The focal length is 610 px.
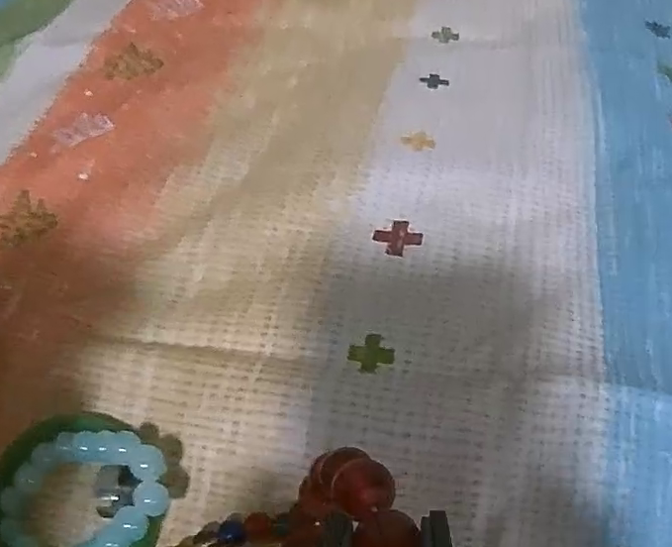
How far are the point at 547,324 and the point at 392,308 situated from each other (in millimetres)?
58

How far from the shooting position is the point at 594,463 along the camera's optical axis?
0.180m

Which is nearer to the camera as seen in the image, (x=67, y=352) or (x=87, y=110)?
(x=67, y=352)

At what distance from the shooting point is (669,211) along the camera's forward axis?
248 millimetres

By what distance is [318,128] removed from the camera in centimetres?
29.9

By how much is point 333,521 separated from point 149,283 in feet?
0.549

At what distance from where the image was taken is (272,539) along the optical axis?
18.0 centimetres

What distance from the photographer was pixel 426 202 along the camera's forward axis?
26.0cm

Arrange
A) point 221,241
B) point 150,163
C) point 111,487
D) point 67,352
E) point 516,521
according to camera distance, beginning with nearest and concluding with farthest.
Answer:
point 516,521
point 111,487
point 67,352
point 221,241
point 150,163

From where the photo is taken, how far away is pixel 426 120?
0.295 meters

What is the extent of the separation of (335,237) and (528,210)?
8.3 cm

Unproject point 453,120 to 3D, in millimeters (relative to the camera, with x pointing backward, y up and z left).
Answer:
(-294, 77, -56)

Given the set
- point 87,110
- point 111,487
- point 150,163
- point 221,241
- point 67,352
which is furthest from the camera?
point 87,110

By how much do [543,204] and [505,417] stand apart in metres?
0.105

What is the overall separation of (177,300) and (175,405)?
1.88 inches

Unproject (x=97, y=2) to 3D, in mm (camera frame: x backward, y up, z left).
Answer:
(-430, 224, 192)

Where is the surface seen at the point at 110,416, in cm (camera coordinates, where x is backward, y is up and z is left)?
(-21.3, -5.0, 8.6)

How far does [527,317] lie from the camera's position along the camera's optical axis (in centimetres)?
21.8

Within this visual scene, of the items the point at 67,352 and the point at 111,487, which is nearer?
the point at 111,487

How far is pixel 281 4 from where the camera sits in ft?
1.256

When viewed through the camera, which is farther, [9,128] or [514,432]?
[9,128]

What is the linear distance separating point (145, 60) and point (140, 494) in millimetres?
277

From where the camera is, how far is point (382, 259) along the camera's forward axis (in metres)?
0.243
